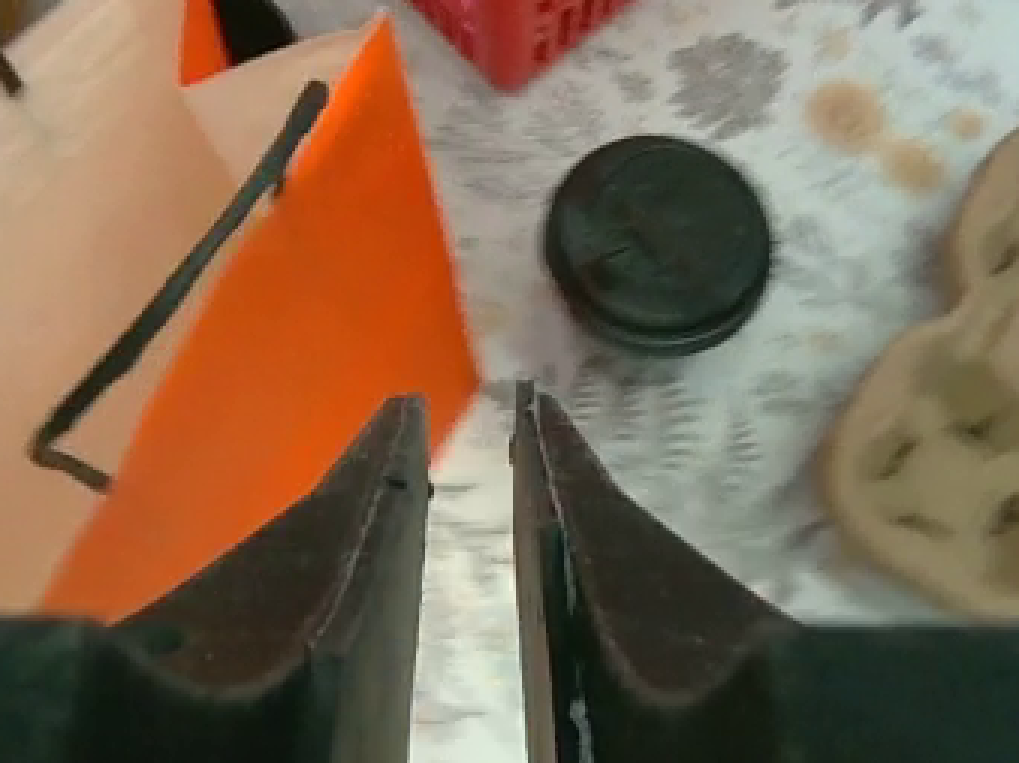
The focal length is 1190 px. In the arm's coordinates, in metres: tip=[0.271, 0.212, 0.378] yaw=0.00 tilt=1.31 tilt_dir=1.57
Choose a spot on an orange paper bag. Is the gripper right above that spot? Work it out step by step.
Orange paper bag: at (254, 194)
Where the gripper would land: (469, 692)
Offset right in the picture ≈ -0.046 m
Offset up in the picture ≈ 0.075 m
Picture right, in the arm's axes = (cos(yaw), sin(yaw)) = (cos(0.00), sin(0.00)) = (1.000, 0.000)
Picture up, in the arm's axes = (-sin(yaw), cos(yaw)) = (0.000, 1.000)
Move = offset right * picture right + offset up * picture up = -0.046 * (1.000, 0.000) + 0.075 * (0.000, 1.000) = (-0.046, 0.075) m
New position = tip + move = (0.271, 0.212) + (-0.046, 0.075) = (0.225, 0.287) m
Distance to move = sqrt((-0.046)^2 + 0.075^2) = 0.088 m
Lined up (within 0.02 m)? 0.088 >= 0.02, so no
